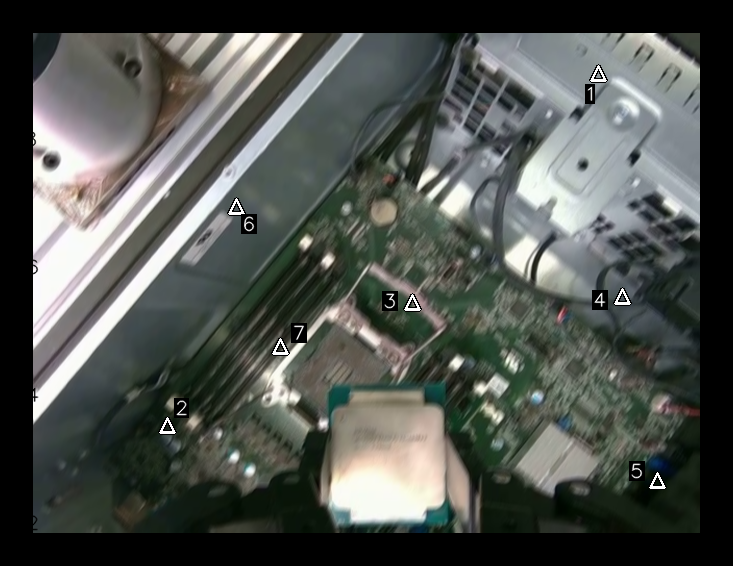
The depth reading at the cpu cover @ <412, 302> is 30.4cm.
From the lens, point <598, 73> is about 22.9cm away.
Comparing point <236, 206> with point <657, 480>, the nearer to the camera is point <236, 206>.
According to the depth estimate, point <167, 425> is 30.3cm from the camera.
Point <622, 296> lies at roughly 31.7cm from the camera.
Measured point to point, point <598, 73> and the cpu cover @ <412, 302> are 17.9cm apart.
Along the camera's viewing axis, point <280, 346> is 30.4cm out.
